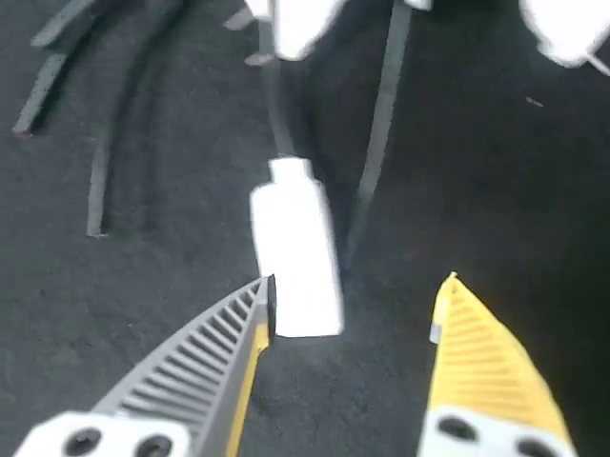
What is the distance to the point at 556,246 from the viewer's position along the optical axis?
0.154 meters

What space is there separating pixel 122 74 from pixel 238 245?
0.074 meters

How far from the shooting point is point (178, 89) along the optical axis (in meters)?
0.155

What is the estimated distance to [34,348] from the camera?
183 millimetres

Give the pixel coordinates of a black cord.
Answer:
(277, 106)

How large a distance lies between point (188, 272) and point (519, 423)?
0.407ft

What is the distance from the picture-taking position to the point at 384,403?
6.80 inches

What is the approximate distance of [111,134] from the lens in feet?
0.527

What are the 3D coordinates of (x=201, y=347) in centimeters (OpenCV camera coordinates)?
(-2.0, 2.7, 9.5)

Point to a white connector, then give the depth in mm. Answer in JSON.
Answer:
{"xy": [296, 268], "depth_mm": 133}

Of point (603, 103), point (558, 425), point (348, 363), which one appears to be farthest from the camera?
point (348, 363)

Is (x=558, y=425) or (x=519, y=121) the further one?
(x=519, y=121)

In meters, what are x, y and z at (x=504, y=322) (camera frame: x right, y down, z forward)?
(0.078, 0.037, 0.162)

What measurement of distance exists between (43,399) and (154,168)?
115 millimetres

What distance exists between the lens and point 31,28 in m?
0.155

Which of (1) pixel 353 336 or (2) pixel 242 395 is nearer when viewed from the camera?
(2) pixel 242 395

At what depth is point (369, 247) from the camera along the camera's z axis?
16.1cm

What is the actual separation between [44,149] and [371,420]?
0.165 metres

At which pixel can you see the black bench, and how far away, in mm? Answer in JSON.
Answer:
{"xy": [496, 190], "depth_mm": 152}

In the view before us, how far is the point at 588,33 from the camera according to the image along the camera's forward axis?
4.98 inches
